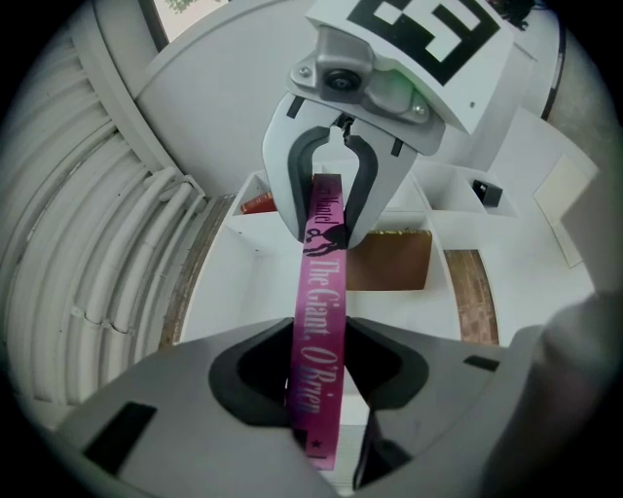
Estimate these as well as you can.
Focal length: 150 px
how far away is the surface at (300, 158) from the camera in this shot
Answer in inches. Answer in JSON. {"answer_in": 3.8}
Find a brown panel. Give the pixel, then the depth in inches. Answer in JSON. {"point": [389, 261], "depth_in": 13.6}
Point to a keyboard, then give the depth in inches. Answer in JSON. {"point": null, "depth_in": null}
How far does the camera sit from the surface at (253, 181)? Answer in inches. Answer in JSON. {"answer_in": 23.4}
